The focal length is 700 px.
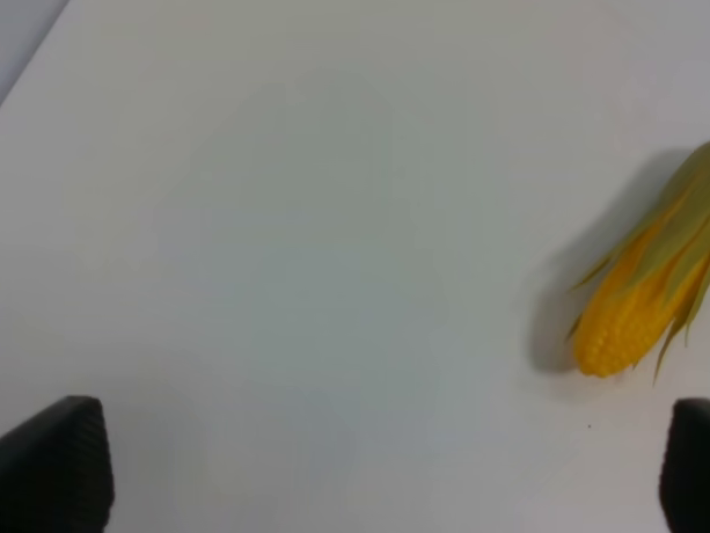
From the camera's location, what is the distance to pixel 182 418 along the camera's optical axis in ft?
1.223

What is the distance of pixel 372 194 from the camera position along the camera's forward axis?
0.446 meters

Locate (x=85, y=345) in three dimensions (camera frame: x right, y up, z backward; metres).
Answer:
(-0.148, -0.043, -0.390)

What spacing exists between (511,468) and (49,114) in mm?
353

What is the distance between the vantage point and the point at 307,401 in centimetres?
38.1

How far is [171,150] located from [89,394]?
16.1 centimetres

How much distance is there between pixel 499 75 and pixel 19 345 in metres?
0.347

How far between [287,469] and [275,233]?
0.468 ft

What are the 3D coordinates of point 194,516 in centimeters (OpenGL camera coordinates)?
(-7.9, -12.2, -34.8)

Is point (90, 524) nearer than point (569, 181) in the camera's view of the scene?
Yes

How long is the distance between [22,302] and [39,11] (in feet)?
0.681

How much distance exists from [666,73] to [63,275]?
1.388 feet

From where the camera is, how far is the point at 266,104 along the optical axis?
46.6 centimetres

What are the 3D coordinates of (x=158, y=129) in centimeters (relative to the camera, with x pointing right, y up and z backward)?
(-12.6, 8.8, -45.4)

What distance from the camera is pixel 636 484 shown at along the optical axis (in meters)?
0.370

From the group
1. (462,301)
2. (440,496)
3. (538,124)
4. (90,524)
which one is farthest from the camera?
(538,124)

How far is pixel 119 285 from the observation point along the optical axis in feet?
1.341

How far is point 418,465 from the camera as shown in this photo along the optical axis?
0.367 m

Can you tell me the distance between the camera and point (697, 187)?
0.409 metres

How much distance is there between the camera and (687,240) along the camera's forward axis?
15.32 inches

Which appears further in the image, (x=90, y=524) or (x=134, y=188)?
(x=134, y=188)

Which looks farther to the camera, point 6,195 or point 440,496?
point 6,195

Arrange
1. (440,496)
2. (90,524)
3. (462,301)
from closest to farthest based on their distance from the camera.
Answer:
(90,524), (440,496), (462,301)
